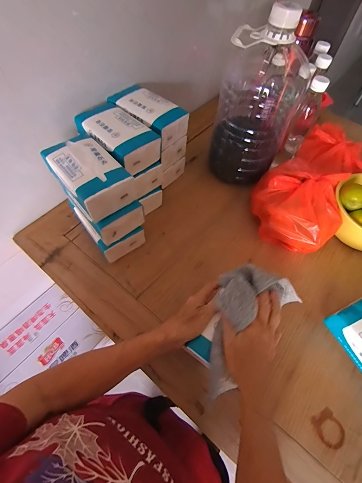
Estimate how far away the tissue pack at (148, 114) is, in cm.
54.3
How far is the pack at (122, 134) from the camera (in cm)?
48.8
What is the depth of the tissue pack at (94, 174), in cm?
43.6
